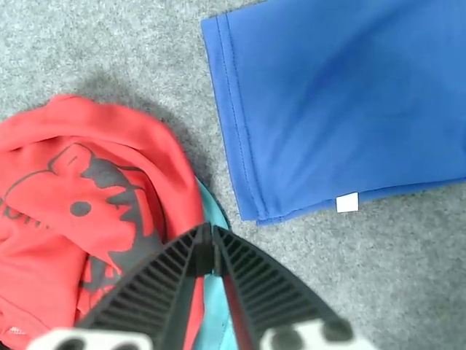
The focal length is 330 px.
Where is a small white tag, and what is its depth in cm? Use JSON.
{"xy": [346, 202], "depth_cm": 23.3}
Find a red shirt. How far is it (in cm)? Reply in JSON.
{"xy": [65, 183], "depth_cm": 19.2}
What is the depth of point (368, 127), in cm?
22.4
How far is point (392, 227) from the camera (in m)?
0.232
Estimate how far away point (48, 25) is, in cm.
25.4
